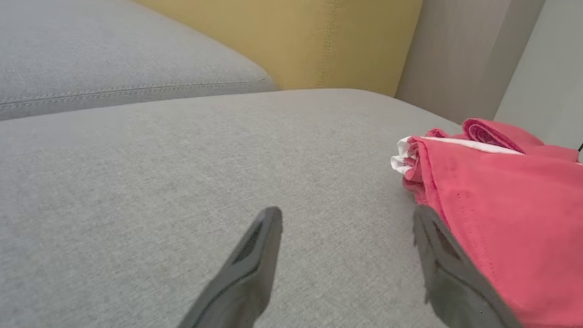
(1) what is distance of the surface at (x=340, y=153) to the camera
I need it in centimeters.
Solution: The camera is 30.1 centimeters from the surface at (x=340, y=153).
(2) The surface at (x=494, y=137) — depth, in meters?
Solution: Somewhere near 0.310 meters.
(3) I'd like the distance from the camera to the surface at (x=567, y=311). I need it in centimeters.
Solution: Close to 14.2 centimeters.
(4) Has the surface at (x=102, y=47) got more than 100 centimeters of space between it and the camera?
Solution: No
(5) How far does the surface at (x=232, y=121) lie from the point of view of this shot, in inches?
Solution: About 13.1 inches from the camera.
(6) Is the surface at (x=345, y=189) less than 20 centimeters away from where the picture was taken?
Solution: No
